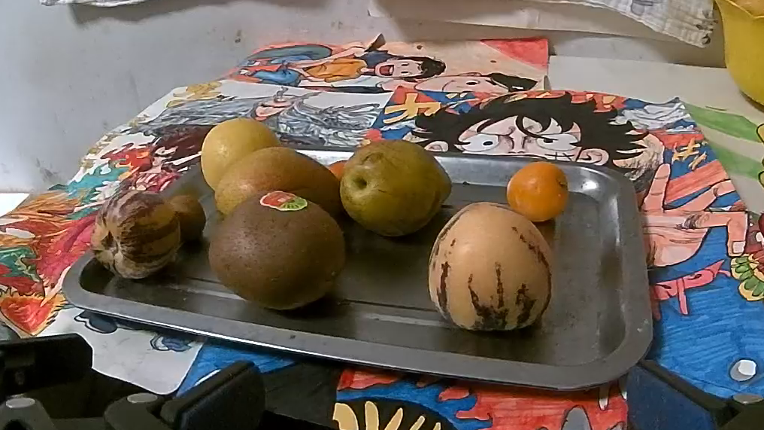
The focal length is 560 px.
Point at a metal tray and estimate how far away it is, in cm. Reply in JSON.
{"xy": [378, 317], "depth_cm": 25.8}
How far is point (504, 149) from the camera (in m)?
0.409
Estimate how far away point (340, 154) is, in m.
0.393
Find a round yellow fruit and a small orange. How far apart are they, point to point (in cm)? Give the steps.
Round yellow fruit: pixel (232, 141), depth ≈ 33.4 cm
Small orange: pixel (537, 191), depth ≈ 30.6 cm
Offset in the image plane ≈ 18.8 cm
Depth offset = 33.4 - 30.6 = 2.8 cm
Straight-line distance = √(offset in the image plane² + depth offset²) = √(18.8² + 2.8²) = 19.0 cm
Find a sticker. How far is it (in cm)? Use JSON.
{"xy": [282, 202], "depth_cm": 24.8}
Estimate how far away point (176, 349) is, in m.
0.237
